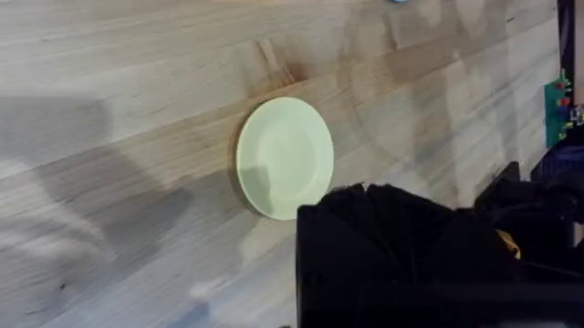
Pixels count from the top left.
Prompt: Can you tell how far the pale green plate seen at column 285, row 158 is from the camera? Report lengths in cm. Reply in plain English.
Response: The distance from the camera to the pale green plate seen at column 285, row 158 is 31.7 centimeters.

